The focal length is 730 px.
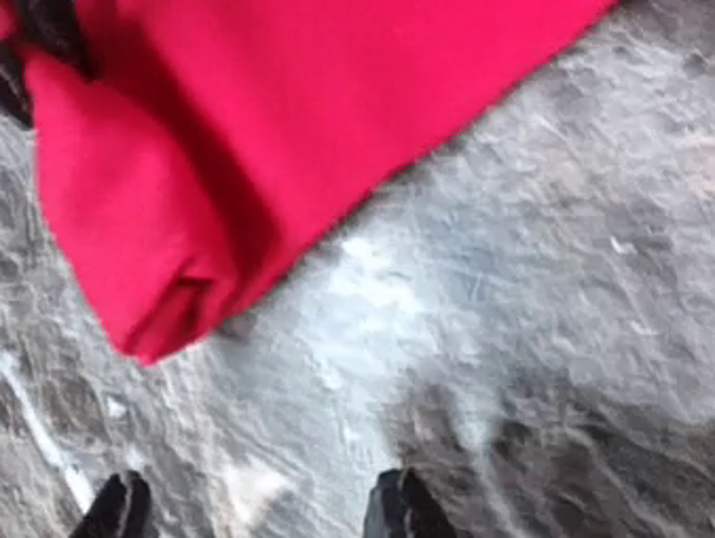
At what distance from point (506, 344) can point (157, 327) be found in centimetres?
5.5

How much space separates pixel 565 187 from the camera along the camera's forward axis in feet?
0.335

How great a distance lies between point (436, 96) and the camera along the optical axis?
107 mm

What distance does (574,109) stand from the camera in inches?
3.97

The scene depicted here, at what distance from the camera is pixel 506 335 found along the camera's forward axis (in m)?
0.107

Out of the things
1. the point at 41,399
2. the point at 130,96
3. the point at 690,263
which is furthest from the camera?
the point at 41,399

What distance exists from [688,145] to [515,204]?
2.7cm

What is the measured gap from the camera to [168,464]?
0.139 meters

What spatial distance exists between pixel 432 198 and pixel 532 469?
0.145ft

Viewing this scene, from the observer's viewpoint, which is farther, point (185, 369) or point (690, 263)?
point (185, 369)

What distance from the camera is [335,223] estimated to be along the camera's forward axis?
11.6cm

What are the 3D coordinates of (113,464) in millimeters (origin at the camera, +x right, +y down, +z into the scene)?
(-52, 43, 146)

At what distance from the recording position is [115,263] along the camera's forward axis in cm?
11.3

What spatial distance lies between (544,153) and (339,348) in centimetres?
4.6

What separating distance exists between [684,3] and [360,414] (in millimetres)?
81

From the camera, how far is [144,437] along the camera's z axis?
0.463 ft

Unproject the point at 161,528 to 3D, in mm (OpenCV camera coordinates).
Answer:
(-40, 54, 140)

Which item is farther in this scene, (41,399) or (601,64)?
(41,399)

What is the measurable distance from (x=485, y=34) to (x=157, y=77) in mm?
62

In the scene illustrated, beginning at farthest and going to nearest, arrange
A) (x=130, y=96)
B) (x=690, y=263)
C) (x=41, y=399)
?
(x=41, y=399)
(x=130, y=96)
(x=690, y=263)

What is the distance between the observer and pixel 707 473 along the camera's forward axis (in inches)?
3.70

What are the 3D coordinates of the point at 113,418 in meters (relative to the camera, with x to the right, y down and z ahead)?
(-0.051, 0.032, 0.145)

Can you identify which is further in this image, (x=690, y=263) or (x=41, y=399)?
(x=41, y=399)
